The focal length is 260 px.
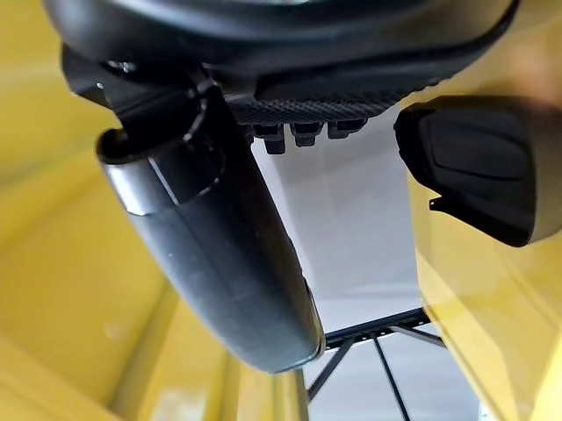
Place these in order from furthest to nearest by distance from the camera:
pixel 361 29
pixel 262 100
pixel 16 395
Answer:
pixel 16 395, pixel 262 100, pixel 361 29

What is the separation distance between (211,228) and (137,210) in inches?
0.59

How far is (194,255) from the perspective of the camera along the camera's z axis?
0.193 ft

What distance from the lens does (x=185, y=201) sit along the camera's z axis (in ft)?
0.173

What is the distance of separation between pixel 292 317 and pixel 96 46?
0.077m

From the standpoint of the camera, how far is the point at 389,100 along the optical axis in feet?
0.228

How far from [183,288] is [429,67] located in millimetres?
73

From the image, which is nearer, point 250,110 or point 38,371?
point 250,110

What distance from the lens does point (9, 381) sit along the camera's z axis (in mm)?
102

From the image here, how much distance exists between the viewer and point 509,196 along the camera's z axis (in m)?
0.149

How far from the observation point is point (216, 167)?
5.4 cm

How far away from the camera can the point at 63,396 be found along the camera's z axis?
11.3cm

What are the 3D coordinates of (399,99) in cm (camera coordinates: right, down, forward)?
(3.2, -3.2, 7.1)

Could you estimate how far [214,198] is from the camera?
2.15 inches

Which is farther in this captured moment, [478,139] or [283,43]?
[478,139]

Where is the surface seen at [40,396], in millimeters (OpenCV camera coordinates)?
(-100, 74, 108)

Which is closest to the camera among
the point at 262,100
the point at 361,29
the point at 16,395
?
the point at 361,29

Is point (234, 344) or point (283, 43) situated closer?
point (283, 43)

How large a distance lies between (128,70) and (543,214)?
198 millimetres

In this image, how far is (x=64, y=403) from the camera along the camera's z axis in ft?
0.369

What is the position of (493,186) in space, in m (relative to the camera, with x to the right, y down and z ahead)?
(0.120, -0.018, 0.150)

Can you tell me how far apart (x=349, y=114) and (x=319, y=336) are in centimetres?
7.5
